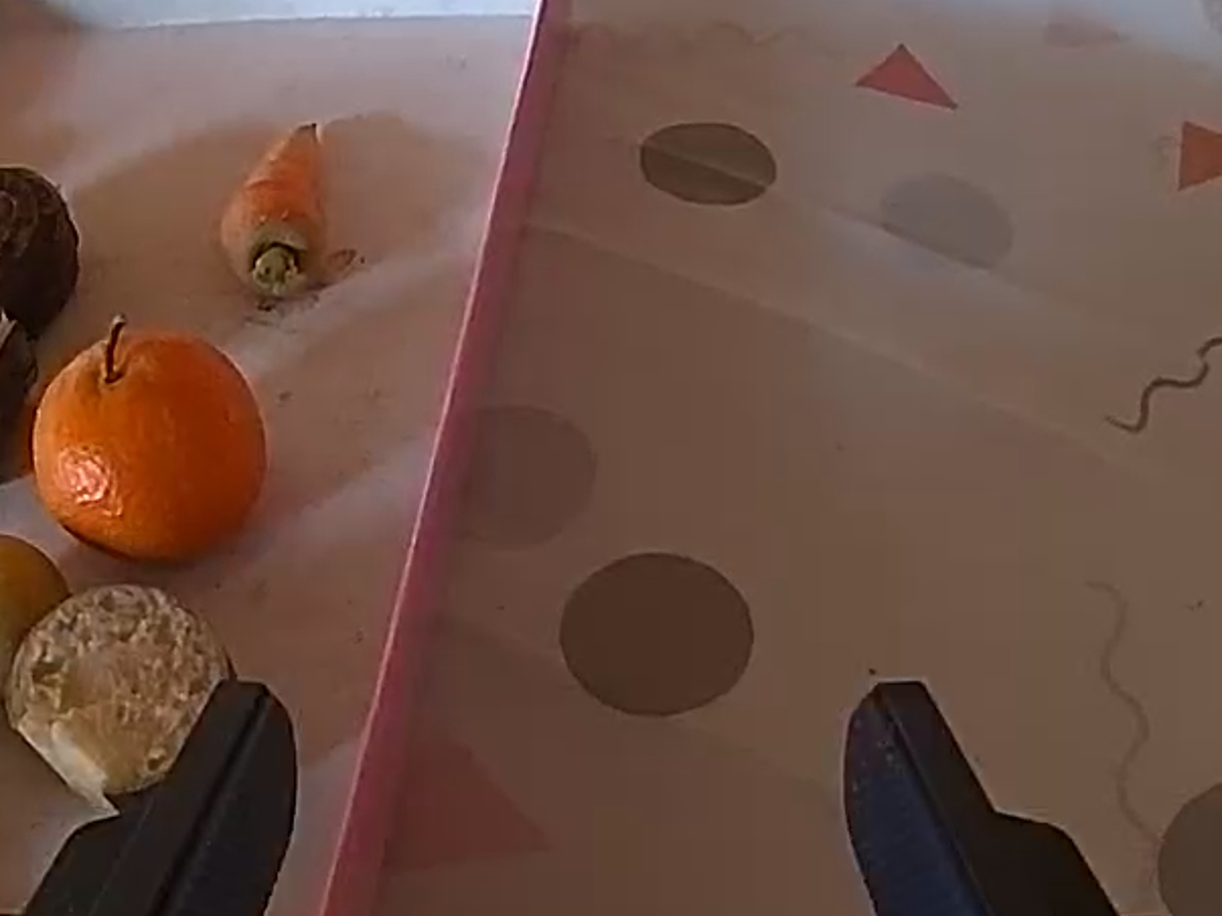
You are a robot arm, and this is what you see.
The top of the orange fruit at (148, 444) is 3.6 centimeters above the tabletop.
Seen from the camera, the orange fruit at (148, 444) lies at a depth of 18.7 centimeters.
